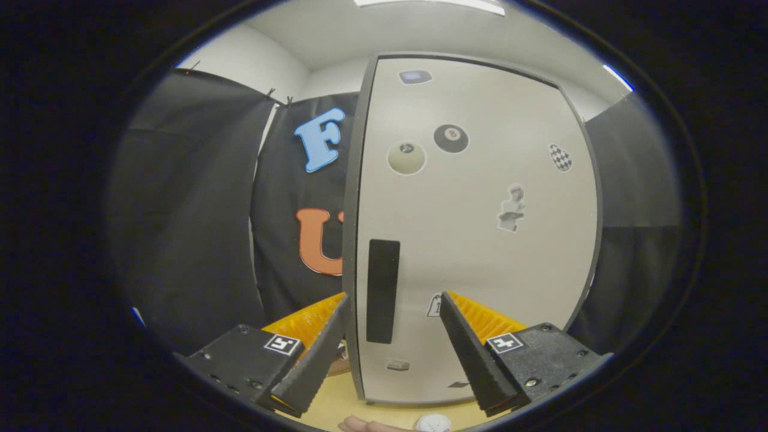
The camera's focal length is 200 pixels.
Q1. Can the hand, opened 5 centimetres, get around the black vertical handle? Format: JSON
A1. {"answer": true}

